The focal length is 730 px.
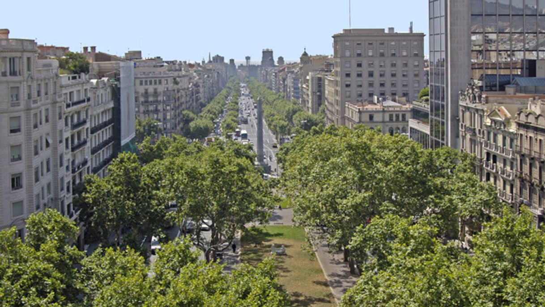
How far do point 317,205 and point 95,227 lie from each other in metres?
19.9

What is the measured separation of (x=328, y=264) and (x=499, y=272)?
33.4m

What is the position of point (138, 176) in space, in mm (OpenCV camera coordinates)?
(-12222, 2088, 66500)

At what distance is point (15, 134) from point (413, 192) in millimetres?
34857

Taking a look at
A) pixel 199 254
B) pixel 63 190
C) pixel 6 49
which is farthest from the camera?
pixel 63 190

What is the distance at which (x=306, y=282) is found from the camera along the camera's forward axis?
217 ft

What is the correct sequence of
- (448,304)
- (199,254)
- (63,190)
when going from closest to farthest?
(448,304) → (199,254) → (63,190)

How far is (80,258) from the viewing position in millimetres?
47500

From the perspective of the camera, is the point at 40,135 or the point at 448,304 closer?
the point at 448,304

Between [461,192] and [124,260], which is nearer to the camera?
[124,260]

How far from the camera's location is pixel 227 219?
67.2 m

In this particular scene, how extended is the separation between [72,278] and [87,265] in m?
1.12

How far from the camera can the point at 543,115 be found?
6675 centimetres

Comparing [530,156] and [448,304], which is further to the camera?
[530,156]

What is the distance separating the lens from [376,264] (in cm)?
4797

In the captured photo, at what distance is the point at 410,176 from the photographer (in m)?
65.8

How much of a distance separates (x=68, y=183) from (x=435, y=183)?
122ft

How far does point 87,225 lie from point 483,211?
37135mm

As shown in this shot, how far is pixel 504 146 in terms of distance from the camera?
250 ft

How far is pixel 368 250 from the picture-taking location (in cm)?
5150

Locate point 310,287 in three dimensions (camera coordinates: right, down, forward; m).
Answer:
(3.40, 11.90, 64.62)

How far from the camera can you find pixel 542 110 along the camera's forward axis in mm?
68688

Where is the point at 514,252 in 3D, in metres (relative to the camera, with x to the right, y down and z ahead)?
(14.13, 5.75, 42.47)
